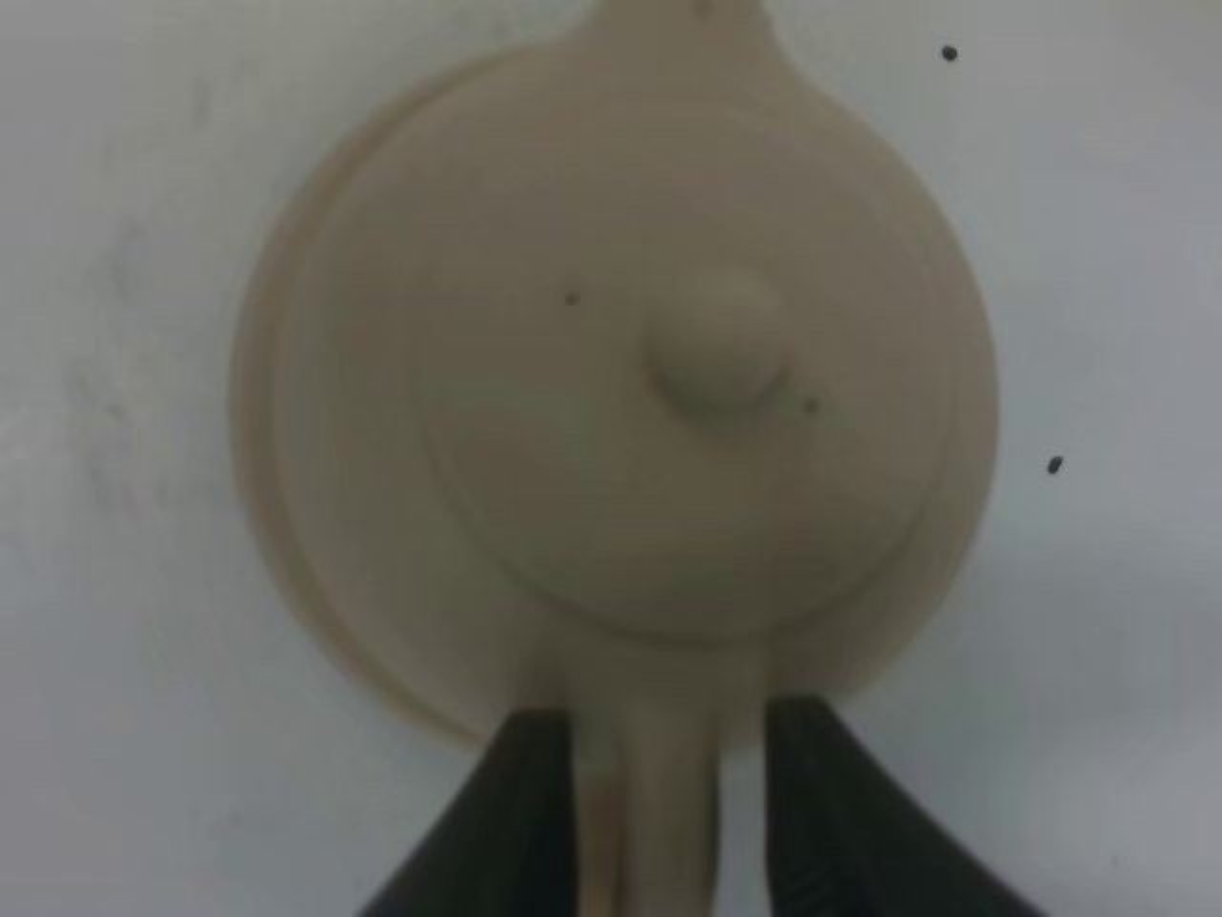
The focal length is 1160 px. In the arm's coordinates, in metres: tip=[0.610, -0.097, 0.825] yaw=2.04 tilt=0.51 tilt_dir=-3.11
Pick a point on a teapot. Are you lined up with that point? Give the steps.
Teapot: at (652, 381)
Spot straight below the gripper: (518, 673)
Gap right in the picture: about 0.010 m
Gap up in the picture: about 0.042 m
Picture right, in the arm's axes = (cos(yaw), sin(yaw)) = (cos(2.04), sin(2.04)) = (-0.452, 0.892)
Picture up, in the arm's axes = (-sin(yaw), cos(yaw)) = (-0.892, -0.452)
Move = gap right * picture right + gap up * picture up = 0.010 * (-0.452, 0.892) + 0.042 * (-0.892, -0.452) = (-0.042, -0.010) m
Target = tip + move = (0.610, -0.097) + (-0.042, -0.010) = (0.568, -0.107) m
Length of the move = sqrt((-0.042)^2 + (-0.010)^2) = 0.043 m
Lined up (within 0.02 m)? 0.043 >= 0.02, so no
